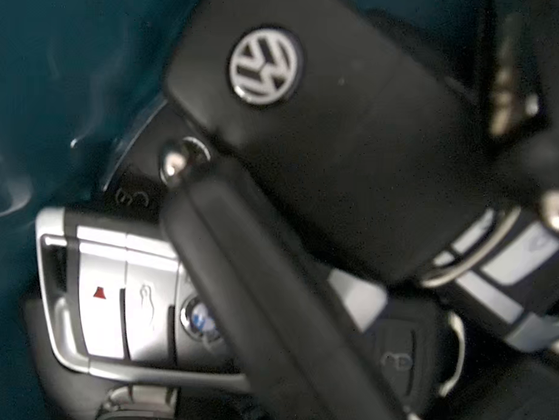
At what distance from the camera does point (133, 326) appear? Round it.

Approx. 0.09 metres.

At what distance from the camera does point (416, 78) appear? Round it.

Approx. 0.08 metres.

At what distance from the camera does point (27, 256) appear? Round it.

Approx. 0.09 metres.

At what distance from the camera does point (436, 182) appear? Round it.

Approx. 0.08 metres.

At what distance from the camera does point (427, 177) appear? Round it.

Approx. 0.08 metres.

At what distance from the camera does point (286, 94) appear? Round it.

Approx. 0.08 metres.

